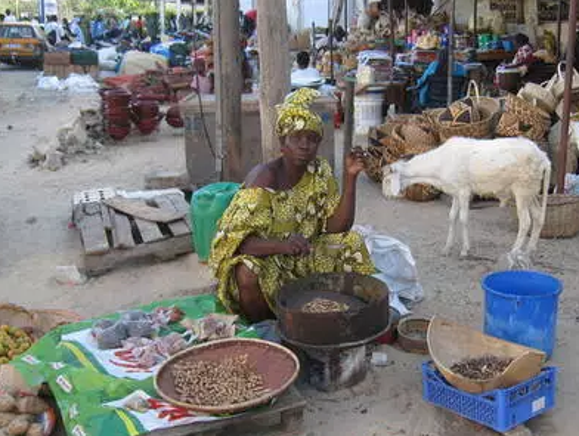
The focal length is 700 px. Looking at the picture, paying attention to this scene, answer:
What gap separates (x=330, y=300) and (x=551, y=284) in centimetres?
127

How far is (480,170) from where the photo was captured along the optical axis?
18.6ft

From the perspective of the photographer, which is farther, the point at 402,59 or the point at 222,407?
the point at 402,59

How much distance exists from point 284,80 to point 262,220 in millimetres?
1489

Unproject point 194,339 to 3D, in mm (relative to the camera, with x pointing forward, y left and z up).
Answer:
(3869, 519, -663)

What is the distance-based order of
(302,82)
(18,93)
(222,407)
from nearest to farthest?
(222,407) → (302,82) → (18,93)

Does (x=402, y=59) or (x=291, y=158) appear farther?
(x=402, y=59)

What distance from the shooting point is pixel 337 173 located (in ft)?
29.5

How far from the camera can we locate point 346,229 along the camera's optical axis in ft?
14.1

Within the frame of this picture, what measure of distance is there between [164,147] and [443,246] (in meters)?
6.40

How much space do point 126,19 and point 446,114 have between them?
109 feet

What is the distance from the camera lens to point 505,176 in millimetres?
5593

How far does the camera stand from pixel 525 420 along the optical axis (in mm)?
3254

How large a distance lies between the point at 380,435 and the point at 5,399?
5.99 ft

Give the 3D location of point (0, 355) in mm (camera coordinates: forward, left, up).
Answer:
(4114, 1653, -788)

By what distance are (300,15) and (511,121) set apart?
19902 mm

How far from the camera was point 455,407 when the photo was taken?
3336mm

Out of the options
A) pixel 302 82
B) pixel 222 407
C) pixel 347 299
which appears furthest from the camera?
pixel 302 82

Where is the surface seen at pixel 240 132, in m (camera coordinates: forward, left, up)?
(6.66, 0.46, 0.81)

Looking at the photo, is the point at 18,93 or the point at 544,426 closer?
the point at 544,426

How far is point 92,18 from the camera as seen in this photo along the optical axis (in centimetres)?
3934

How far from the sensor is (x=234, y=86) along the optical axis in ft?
21.2

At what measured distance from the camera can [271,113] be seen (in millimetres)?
5035
